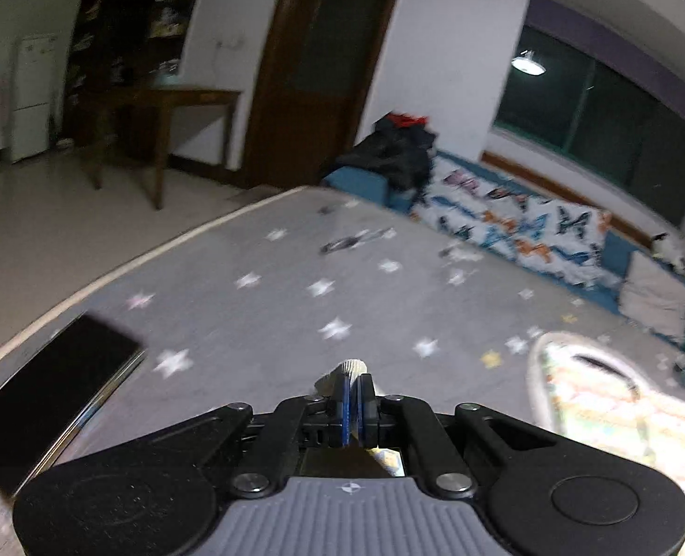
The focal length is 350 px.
[INFO] nearer of the point at (562, 89) and the point at (651, 255): point at (651, 255)
[INFO] depth to the point at (575, 304) (m): 0.52
[INFO] the point at (149, 143) distance from viewpoint (m): 2.59
